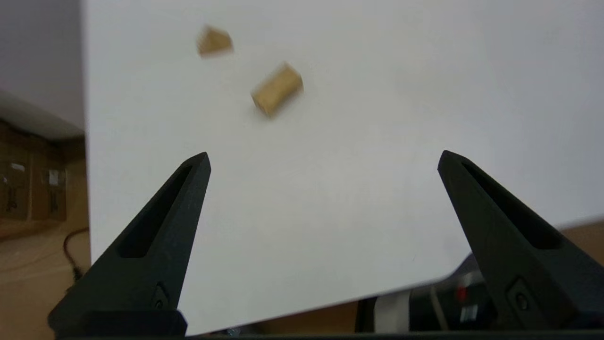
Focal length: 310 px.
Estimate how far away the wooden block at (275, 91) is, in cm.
38.8
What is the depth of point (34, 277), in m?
1.094
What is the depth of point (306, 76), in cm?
40.4
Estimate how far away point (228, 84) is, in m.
0.405
